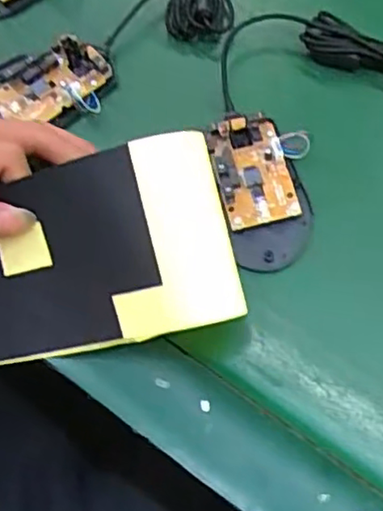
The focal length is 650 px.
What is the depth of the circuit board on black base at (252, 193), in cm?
41.3
